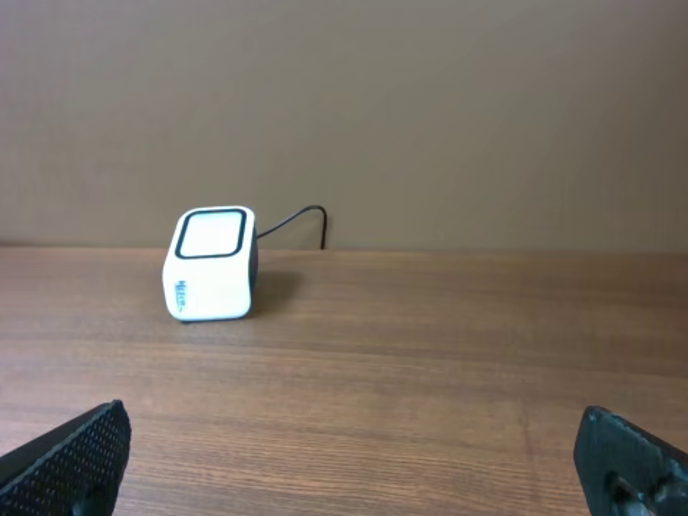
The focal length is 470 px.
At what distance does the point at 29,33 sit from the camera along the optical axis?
0.58m

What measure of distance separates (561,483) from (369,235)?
1.304 feet

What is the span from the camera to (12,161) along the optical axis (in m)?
0.67

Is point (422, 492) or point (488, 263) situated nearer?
point (422, 492)

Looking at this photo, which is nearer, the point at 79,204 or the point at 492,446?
the point at 492,446

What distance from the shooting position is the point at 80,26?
0.57 meters

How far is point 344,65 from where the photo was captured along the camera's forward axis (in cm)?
54.2

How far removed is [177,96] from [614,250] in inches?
23.39

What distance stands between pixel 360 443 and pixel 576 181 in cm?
42.2

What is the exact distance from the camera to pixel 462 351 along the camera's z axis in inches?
16.65

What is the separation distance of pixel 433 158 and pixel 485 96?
92 mm

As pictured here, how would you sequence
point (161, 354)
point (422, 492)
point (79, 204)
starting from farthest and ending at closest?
1. point (79, 204)
2. point (161, 354)
3. point (422, 492)

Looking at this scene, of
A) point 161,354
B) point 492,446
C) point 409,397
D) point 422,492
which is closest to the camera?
point 422,492

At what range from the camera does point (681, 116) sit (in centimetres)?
51.2

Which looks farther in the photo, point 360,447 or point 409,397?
point 409,397

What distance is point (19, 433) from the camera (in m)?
0.36

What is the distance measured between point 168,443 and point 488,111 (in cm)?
47.3

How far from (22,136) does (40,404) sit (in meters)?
0.43

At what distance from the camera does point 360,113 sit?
56.4 cm

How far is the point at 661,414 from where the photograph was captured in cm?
34.0

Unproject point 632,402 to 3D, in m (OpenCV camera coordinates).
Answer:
(0.224, 0.112, 0.353)

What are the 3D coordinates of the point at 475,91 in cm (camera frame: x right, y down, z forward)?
(15.2, -19.3, 53.3)

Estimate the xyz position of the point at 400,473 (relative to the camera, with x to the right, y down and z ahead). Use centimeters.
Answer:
(3.8, 14.3, 30.7)
